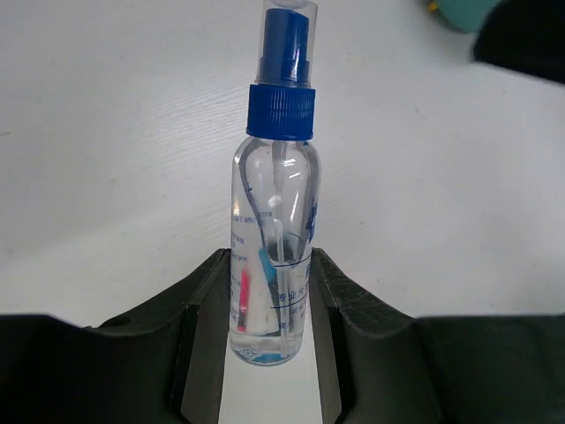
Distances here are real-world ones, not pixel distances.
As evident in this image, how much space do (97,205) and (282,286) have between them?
21.4 centimetres

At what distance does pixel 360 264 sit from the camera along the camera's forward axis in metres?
0.36

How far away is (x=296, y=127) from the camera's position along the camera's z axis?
0.11 m

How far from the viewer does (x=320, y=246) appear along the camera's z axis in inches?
13.53

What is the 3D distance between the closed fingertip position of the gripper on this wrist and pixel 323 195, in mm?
204

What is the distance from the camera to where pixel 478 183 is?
41.8cm

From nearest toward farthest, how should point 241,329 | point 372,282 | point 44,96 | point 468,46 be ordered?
point 241,329, point 44,96, point 372,282, point 468,46

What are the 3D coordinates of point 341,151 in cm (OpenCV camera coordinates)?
(5.8, -6.7, 35.3)

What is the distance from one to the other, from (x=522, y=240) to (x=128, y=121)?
1.564 feet

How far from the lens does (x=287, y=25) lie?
10.1 cm

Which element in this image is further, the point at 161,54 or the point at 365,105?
the point at 365,105

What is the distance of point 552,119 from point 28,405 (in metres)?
0.60

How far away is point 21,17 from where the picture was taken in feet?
0.86

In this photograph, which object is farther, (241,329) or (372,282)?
(372,282)

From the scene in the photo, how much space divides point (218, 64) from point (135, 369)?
30.8cm

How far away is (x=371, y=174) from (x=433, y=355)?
34.6 centimetres

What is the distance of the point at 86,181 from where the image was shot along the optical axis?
27.4cm

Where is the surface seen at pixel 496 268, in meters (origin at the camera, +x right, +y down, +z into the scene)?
(0.263, 0.063, 0.425)

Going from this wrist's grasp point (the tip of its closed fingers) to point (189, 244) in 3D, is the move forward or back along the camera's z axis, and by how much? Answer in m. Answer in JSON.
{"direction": "forward", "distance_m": 0.151}

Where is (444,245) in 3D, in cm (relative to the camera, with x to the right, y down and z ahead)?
(18.5, 3.2, 39.8)

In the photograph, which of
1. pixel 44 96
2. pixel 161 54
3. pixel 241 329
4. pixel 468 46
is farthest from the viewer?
pixel 468 46

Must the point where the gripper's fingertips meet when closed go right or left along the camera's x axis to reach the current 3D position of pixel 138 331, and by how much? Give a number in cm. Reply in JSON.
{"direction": "left", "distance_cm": 1.9}

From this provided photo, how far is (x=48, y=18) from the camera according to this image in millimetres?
267

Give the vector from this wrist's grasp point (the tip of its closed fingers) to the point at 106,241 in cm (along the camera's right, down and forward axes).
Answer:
(-13.9, 0.4, 12.9)

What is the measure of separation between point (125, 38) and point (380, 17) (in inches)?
10.29

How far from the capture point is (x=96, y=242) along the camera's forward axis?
27.6 cm

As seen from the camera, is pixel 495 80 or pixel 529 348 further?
pixel 495 80
